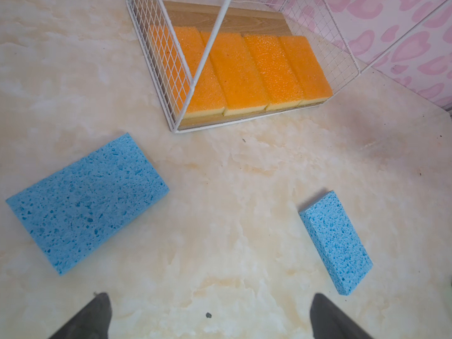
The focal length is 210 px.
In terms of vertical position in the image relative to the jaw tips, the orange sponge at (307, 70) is further up.
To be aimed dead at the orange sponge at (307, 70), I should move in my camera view up.
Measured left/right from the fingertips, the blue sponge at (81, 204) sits 4.6 in to the left.
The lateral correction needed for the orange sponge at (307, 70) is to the right.
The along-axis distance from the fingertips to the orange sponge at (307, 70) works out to 13.3 in.
